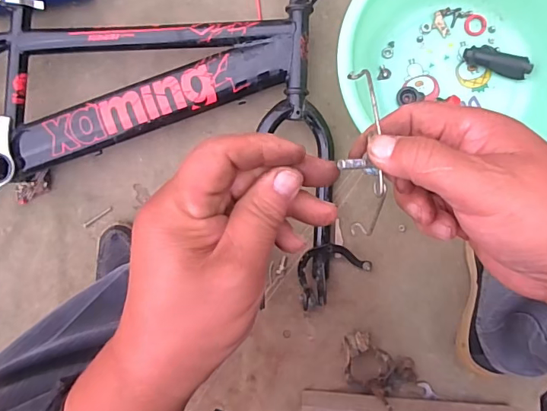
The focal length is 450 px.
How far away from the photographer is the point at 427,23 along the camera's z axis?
708 mm

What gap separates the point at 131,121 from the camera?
69.0cm

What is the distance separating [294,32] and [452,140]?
0.496 m

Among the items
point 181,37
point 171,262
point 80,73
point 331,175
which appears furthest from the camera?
point 80,73

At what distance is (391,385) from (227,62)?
0.559m

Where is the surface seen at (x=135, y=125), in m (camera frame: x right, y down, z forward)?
(-0.212, -0.124, 0.693)

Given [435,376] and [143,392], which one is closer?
[143,392]

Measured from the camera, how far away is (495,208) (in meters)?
0.200

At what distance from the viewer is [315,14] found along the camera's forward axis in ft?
2.361

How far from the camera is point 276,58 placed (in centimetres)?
67.4

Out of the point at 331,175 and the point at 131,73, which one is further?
the point at 131,73

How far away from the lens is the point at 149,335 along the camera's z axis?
219 millimetres

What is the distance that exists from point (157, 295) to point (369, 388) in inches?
23.18

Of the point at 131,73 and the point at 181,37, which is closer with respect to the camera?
the point at 181,37

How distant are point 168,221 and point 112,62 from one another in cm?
62.0

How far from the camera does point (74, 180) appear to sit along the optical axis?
2.518ft

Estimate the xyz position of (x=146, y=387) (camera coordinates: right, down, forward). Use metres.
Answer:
(-0.058, 0.082, 0.221)

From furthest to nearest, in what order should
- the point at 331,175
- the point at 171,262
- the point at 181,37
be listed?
the point at 181,37, the point at 331,175, the point at 171,262

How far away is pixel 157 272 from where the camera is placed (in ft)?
0.708

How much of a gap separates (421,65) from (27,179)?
66.0 cm

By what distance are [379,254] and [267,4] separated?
450 mm

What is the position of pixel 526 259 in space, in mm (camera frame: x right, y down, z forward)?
(114, 24, 206)

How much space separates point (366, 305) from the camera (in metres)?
0.739
